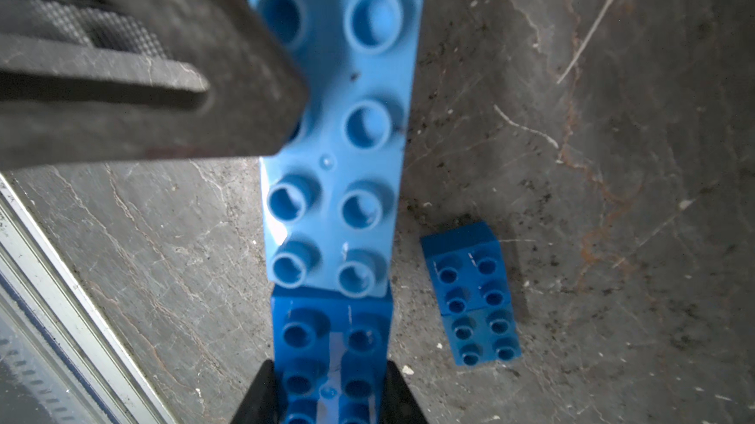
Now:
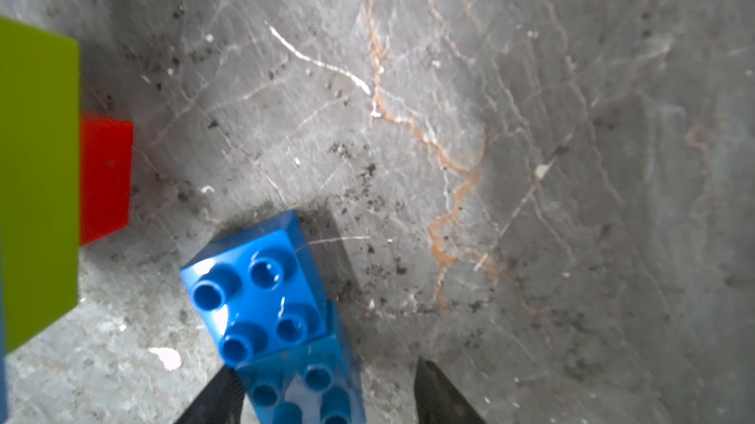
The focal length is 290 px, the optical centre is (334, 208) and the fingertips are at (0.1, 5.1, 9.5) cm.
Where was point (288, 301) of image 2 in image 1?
[496, 282]
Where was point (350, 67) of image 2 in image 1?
[547, 131]
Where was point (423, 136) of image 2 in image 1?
[593, 177]
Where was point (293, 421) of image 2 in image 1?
[475, 349]
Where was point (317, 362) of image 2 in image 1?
[501, 318]
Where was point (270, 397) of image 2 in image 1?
[467, 334]
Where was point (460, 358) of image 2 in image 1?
[586, 325]
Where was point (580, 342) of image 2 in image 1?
[688, 324]
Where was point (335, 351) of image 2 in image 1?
[510, 312]
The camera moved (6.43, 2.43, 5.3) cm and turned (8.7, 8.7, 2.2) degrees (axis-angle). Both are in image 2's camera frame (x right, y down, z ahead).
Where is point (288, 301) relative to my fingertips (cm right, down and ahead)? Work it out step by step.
Match in image 1: (496, 282)
Lens distortion: small
Corrected for the turn = (496, 282) rotated by (-8.7, -8.7, -2.2) degrees = (452, 319)
Disparity in x = 452 - 288 = 164 px
Pixels from centre = 452 - 334 = 118 px
Depth = (focal length × move right - pixels from centre × move ahead) / disparity = (290 × 6.43 - 118 × 5.3) / 164 = (1864.7 - 625.4) / 164 = 1239.3 / 164 = 7.6 cm
Right of the camera = (x - centre x) × depth / focal length = (288 - 334) × 7.6 / 290 = -1.2 cm
Down from the camera = (y - centre y) × depth / focal length = (301 - 208) × 7.6 / 290 = 2.4 cm
Offset = (right, down, depth) - fingertips = (-1.2, 2.4, 7.6) - (0.1, 5.1, 9.5) = (-1.3, -2.7, -1.9) cm
Would closing now pinch that exact spot? no
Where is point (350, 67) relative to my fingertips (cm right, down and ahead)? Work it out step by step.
Match in image 1: (547, 131)
Lens distortion: small
Corrected for the turn = (547, 131) rotated by (-8.7, -8.7, -2.2) degrees = (479, 175)
Disparity in x = 479 - 350 = 129 px
Pixels from centre = 479 - 334 = 145 px
Depth = (focal length × move right - pixels from centre × move ahead) / disparity = (290 × 6.43 - 145 × 5.3) / 129 = (1864.7 - 768.5) / 129 = 1096.2 / 129 = 8.5 cm
Right of the camera ≈ 0.5 cm
Down from the camera ≈ -3.8 cm
Offset = (right, down, depth) - fingertips = (0.5, -3.8, 8.5) - (0.1, 5.1, 9.5) = (0.4, -8.9, -1.0) cm
Would closing now pinch that exact spot? no
